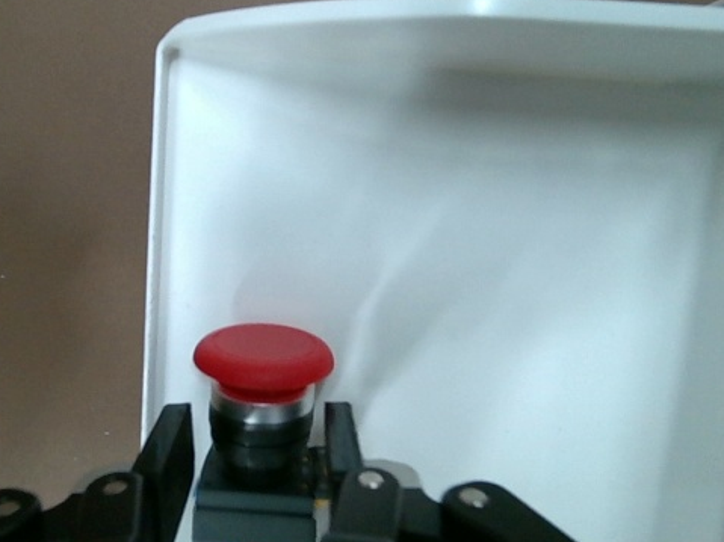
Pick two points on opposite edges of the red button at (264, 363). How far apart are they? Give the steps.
Real size ≈ 3.6 cm
Endpoints: (195, 363), (334, 363)
Apparent size = 334 − 195 = 139 px
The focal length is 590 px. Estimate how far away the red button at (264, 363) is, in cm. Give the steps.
Depth = focal length × real size / apparent size = 590 × 3.6 / 139 = 15.3 cm
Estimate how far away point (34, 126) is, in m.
0.326
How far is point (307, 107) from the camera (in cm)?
17.2
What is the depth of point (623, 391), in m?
0.180
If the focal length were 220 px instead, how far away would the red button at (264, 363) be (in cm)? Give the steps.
Depth = focal length × real size / apparent size = 220 × 3.6 / 139 = 5.7 cm
